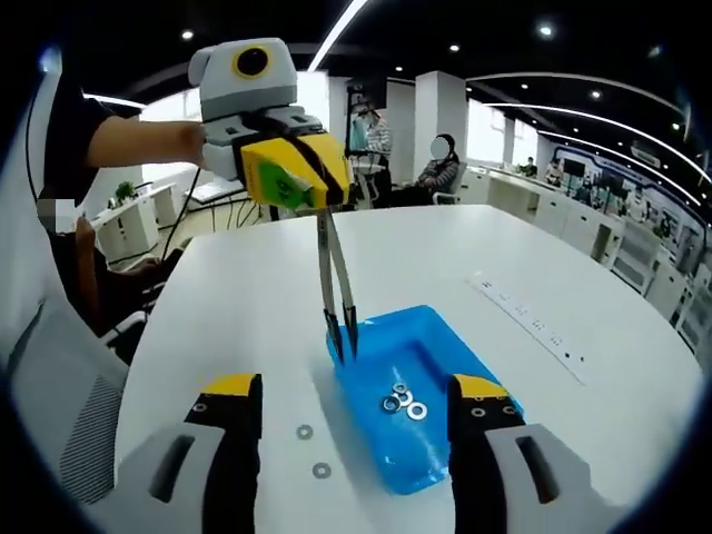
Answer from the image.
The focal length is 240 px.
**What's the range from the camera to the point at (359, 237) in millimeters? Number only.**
552

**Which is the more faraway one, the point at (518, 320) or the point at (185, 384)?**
point at (518, 320)

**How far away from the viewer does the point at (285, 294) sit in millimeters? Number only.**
357

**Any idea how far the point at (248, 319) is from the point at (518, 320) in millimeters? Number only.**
404

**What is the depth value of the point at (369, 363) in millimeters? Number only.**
245

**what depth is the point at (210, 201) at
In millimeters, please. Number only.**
557

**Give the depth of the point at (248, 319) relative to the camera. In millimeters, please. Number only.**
303

